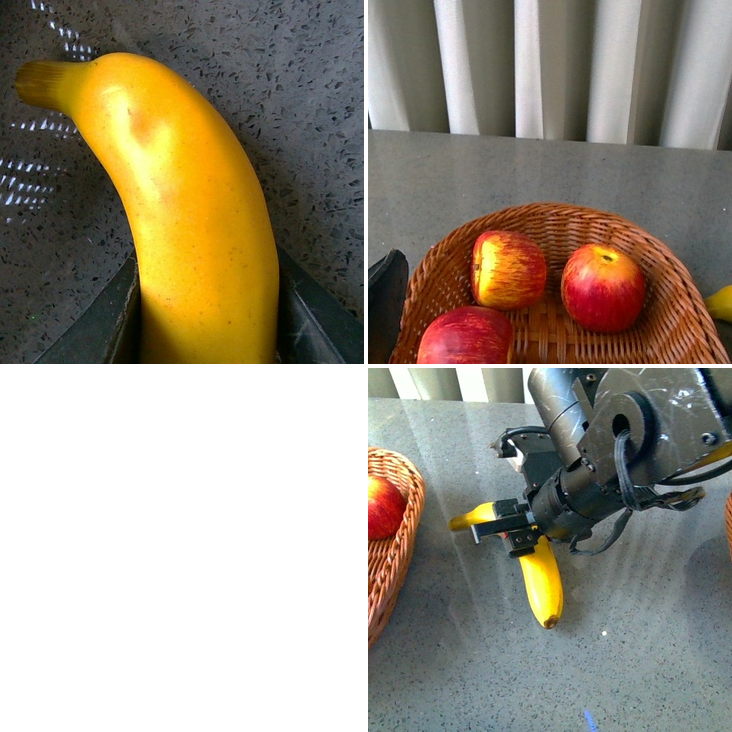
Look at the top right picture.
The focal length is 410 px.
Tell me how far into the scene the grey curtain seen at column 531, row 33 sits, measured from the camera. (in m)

0.595 metres

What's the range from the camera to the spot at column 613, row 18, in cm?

59.2 centimetres

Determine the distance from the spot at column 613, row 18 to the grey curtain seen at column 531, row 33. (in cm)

12.1 centimetres

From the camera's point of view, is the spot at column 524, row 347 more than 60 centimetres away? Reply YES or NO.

NO

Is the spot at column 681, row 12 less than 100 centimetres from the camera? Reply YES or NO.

YES

